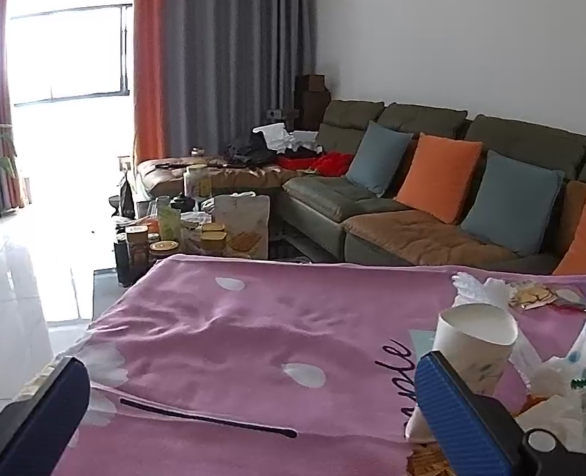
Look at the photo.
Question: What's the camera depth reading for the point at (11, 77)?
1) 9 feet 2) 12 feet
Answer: 1

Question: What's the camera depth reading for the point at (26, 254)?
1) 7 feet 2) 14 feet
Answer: 1

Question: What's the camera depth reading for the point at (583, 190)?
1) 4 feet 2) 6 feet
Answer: 1

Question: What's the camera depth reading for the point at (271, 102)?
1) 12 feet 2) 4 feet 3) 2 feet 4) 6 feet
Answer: 1

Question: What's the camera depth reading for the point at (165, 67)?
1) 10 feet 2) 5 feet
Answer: 1

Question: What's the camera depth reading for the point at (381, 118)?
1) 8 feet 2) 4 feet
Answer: 1

